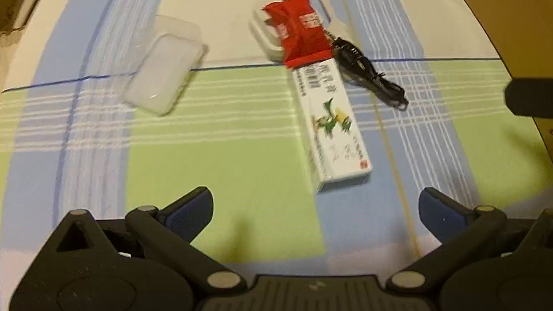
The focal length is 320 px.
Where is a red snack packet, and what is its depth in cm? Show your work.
Location: (304, 40)
Edges: (280, 38), (320, 22)
Size in the image = √((320 - 280)² + (38 - 22)²) = 43 px
True size ≈ 3.6 cm
Depth = focal length × true size / size in the image = 320 × 3.6 / 43 = 26.8 cm
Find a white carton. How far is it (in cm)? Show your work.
Location: (330, 133)
Edges: (301, 130), (353, 115)
Size in the image = √((353 - 301)² + (130 - 115)²) = 54 px
True size ≈ 4.2 cm
Depth = focal length × true size / size in the image = 320 × 4.2 / 54 = 24.9 cm
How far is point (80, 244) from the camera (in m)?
0.070
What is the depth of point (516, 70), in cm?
32.3
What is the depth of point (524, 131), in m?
0.295
